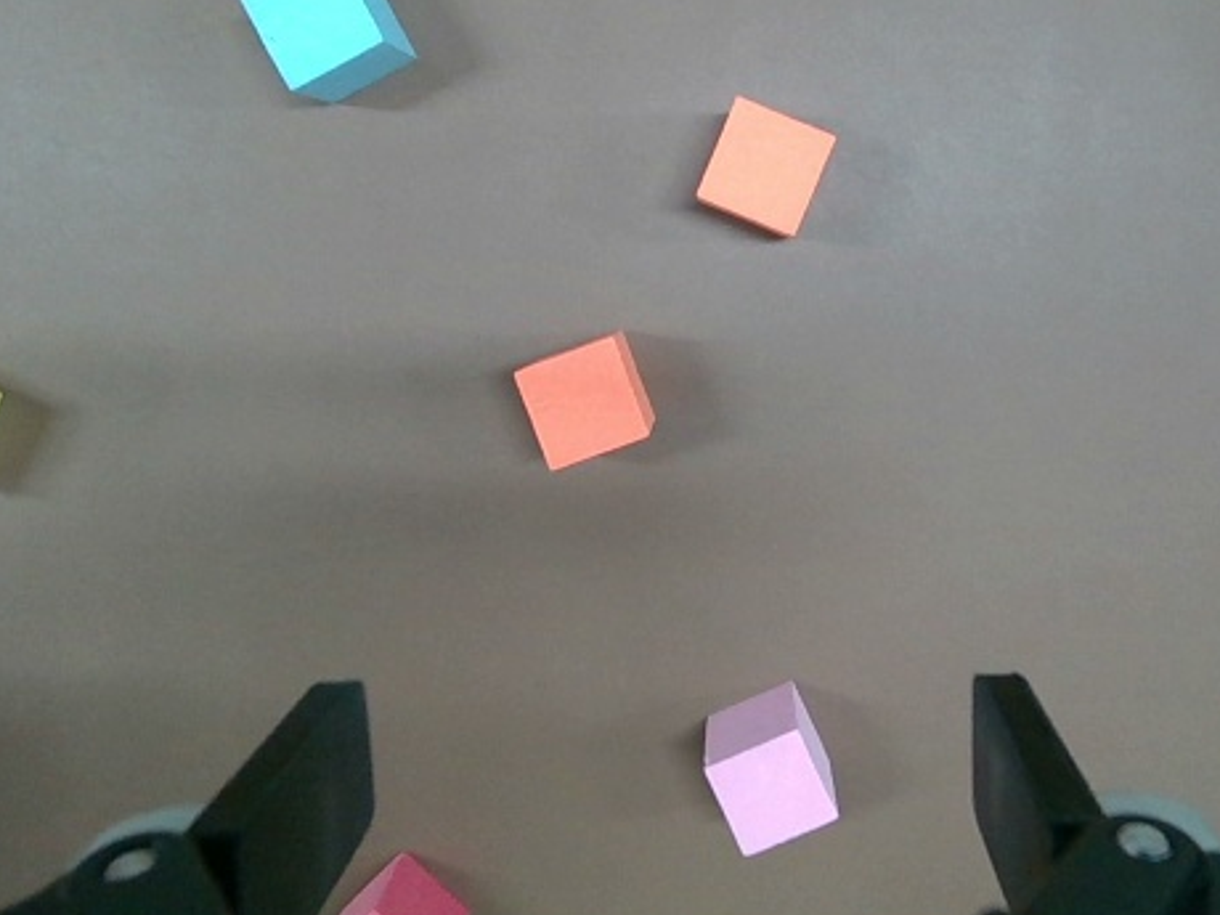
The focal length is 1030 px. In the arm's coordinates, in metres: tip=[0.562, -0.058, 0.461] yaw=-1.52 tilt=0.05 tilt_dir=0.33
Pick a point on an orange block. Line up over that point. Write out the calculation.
Orange block: at (773, 155)
Going straight down, the gripper lands at: (726, 364)
Offset right in the picture ≈ 0.028 m
Offset up in the picture ≈ 0.121 m
Picture right, in the arm's axes = (cos(yaw), sin(yaw)) = (cos(-1.52), sin(-1.52)) = (0.051, -0.999)
Picture up, in the arm's axes = (-sin(yaw), cos(yaw)) = (0.999, 0.051)
Move = offset right × picture right + offset up × picture up = 0.028 × (0.051, -0.999) + 0.121 × (0.999, 0.051) = (0.122, -0.022) m
Goal = tip + move = (0.562, -0.058) + (0.122, -0.022) = (0.684, -0.080) m
Distance to move = √(0.122² + (-0.022)²) = 0.124 m
Already lined up (within 0.02 m)? 0.124 ≥ 0.02, so no
